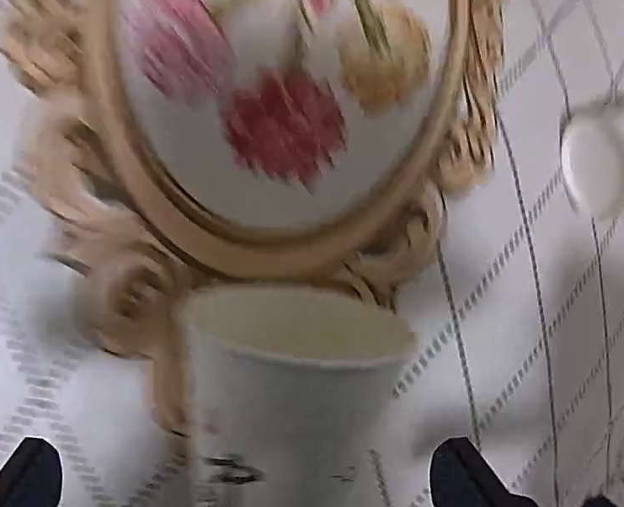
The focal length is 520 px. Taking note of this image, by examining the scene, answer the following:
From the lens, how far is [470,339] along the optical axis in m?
0.233

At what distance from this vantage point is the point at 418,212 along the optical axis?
0.224 meters

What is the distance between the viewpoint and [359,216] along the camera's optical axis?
8.63 inches

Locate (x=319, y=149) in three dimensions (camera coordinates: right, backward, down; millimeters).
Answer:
(4, -212, -43)

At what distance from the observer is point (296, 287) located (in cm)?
20.9

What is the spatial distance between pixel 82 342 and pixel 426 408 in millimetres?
154

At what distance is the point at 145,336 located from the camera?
194mm

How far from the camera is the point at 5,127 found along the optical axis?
6.67 inches

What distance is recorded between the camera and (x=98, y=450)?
18.7cm

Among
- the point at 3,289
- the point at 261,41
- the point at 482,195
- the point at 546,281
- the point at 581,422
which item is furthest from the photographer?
the point at 581,422

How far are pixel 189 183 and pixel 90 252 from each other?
0.046m

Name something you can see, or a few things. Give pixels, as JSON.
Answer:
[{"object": "white paper cup", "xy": [286, 417]}]

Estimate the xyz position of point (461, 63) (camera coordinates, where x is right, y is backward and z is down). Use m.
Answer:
(0.072, -0.226, -0.090)

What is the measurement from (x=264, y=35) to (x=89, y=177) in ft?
0.296

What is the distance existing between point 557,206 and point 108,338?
22.5 centimetres

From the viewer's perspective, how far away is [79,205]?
18.2cm

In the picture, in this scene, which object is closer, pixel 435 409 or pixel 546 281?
pixel 435 409

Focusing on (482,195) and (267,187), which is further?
(482,195)
